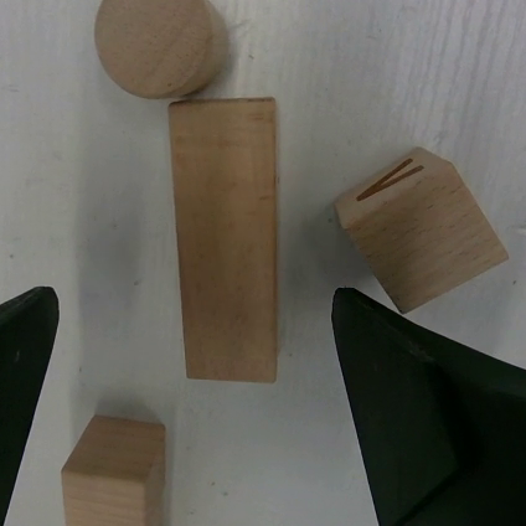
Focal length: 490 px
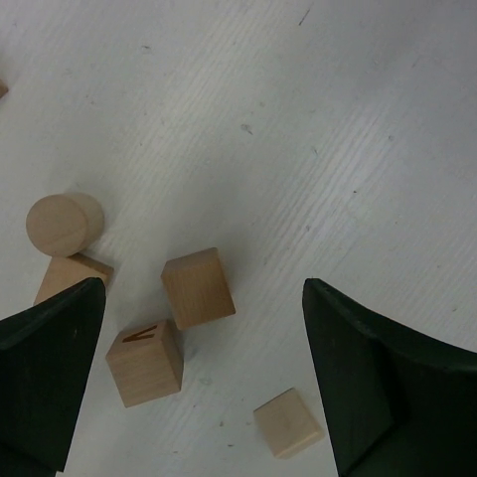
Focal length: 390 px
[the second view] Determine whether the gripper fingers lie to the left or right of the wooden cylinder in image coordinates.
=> right
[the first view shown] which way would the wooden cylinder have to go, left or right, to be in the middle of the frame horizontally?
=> right
